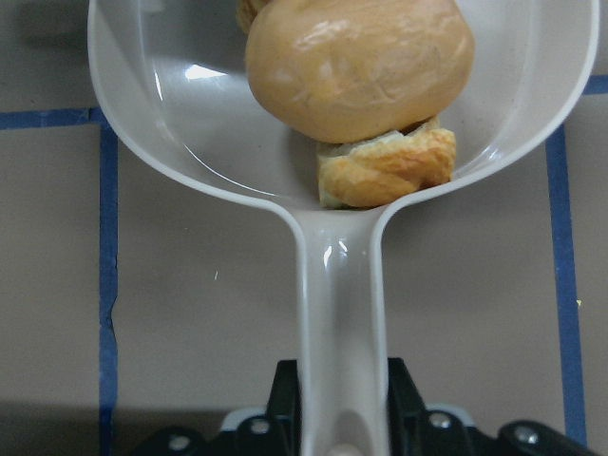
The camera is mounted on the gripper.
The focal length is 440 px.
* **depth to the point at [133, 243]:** 24 centimetres
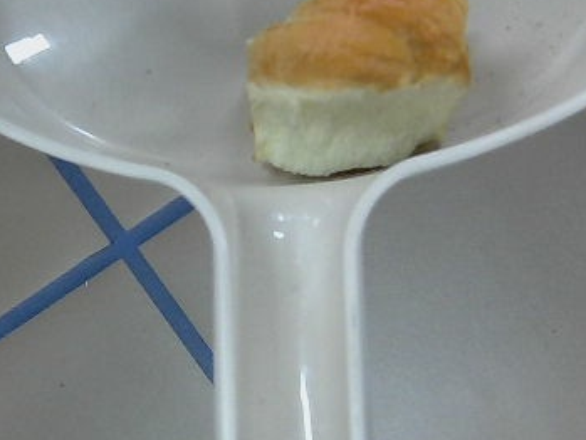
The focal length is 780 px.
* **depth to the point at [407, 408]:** 43 centimetres
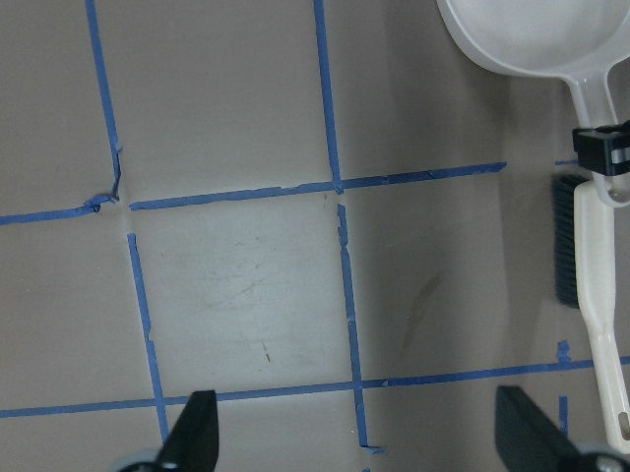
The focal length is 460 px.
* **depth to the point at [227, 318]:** 53 centimetres
